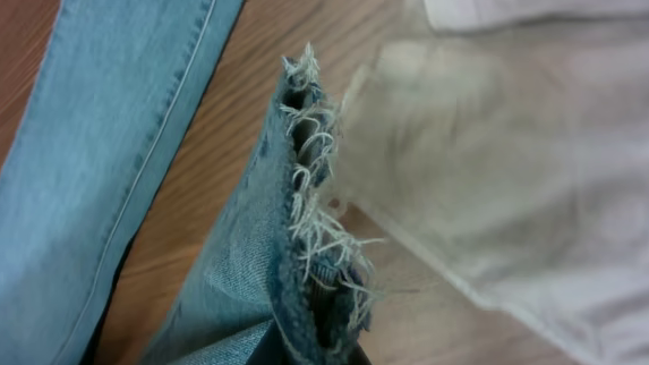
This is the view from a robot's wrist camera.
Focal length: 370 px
Give the 3D distance separating the surface at (469,215) and the surface at (582,244). [m] 0.072
Would you say the surface at (116,176) or the surface at (469,215) is farther from the camera? surface at (116,176)
What's the camera depth reading for the surface at (63,87) (m)? 0.344
Along the camera's optical axis, how much farther is the surface at (161,184) than the surface at (400,159) (m)? 0.073
The surface at (63,87) from the surface at (553,150), distance (m)? 0.418
Camera-to-surface at (553,150) range (m)? 0.237
camera to the surface at (582,244) distance pls
[m] 0.248
Measure the surface at (116,176) to the surface at (400,159), straight line. [m] 0.276
